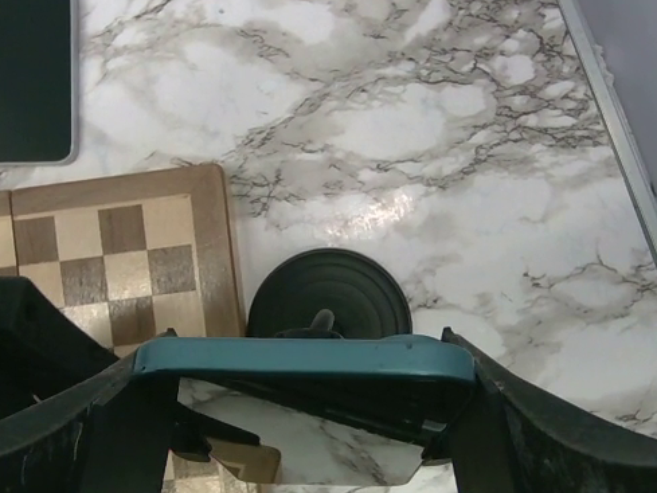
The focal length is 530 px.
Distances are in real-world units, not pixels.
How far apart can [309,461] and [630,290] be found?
0.291 metres

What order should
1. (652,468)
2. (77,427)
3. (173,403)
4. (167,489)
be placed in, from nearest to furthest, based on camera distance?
(652,468) < (77,427) < (173,403) < (167,489)

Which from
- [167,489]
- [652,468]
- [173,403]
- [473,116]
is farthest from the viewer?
[473,116]

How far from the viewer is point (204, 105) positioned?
0.383 m

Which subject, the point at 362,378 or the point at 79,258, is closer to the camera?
the point at 362,378

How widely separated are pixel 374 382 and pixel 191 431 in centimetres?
7.2

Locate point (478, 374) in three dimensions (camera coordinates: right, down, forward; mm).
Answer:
(31, 26, 107)

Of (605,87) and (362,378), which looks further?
(605,87)

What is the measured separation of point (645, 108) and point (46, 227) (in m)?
0.433

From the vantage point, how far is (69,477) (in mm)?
85

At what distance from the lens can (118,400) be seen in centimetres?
10.4

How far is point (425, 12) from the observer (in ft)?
1.255

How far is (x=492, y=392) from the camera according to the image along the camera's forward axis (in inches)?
3.75

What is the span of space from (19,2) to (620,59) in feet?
1.434

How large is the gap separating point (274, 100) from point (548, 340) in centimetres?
25.8

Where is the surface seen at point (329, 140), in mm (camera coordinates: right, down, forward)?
(1, -75, 378)

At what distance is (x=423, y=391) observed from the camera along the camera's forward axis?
0.113 metres

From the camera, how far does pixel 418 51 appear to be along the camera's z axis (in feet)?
1.250

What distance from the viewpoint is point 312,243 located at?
37.4 cm

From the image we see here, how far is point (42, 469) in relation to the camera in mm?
78

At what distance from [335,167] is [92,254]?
0.175 m

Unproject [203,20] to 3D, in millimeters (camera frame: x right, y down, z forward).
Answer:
(-90, -162, 387)

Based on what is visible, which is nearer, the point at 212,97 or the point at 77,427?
the point at 77,427
